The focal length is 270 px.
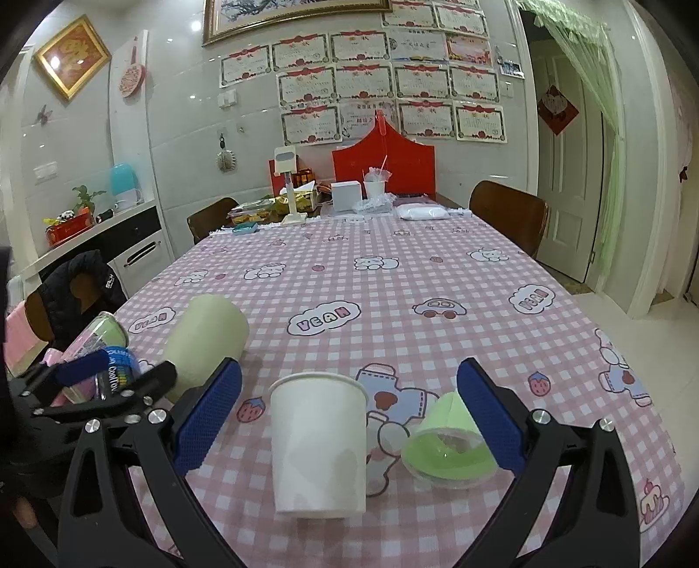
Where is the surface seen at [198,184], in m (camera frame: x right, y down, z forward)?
(-0.814, -0.543, 1.230)

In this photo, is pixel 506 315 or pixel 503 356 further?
pixel 506 315

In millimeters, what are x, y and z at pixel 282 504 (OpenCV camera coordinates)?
(-35, 119, 107)

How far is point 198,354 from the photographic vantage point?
0.664 feet

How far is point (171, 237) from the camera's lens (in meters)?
1.37

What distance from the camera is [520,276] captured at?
1.268ft

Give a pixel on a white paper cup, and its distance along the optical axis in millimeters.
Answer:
(318, 441), 134 millimeters

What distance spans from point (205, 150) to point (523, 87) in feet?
5.63

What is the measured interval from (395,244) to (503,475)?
0.47m

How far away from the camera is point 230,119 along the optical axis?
107.2 cm

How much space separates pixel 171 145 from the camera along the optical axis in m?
1.11

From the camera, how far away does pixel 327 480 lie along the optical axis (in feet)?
0.38

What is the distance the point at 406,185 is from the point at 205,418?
42.85 inches

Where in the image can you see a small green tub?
[446,441]

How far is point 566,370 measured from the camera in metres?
0.21

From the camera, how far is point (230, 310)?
0.26 m

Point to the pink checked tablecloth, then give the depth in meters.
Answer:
[394, 296], 0.376 meters

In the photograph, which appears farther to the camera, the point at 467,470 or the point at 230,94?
the point at 230,94

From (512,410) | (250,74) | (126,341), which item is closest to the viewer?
(512,410)

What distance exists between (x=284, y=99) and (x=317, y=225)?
800mm
